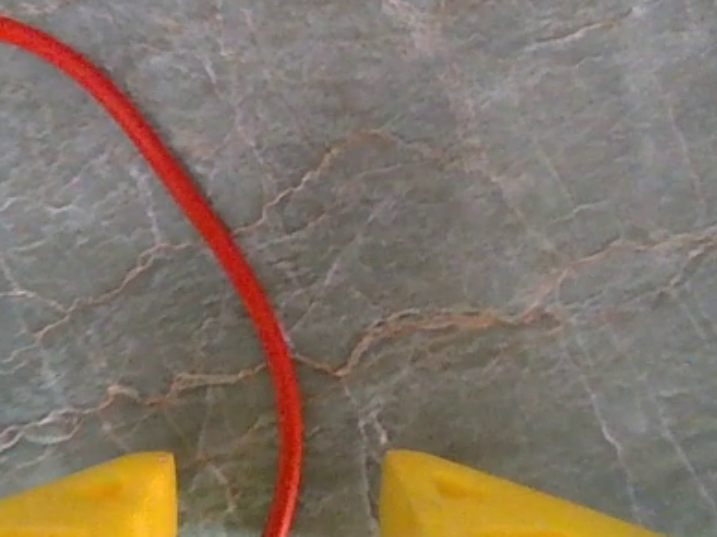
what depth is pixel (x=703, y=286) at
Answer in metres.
Around 0.103 m.
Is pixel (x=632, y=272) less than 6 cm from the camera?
No.
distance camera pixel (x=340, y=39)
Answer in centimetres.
Around 9.8 cm.
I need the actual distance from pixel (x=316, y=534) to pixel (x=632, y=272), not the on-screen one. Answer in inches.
Around 2.3 in.
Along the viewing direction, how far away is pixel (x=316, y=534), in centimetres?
Around 10.7 cm.
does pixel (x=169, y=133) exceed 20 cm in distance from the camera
No.
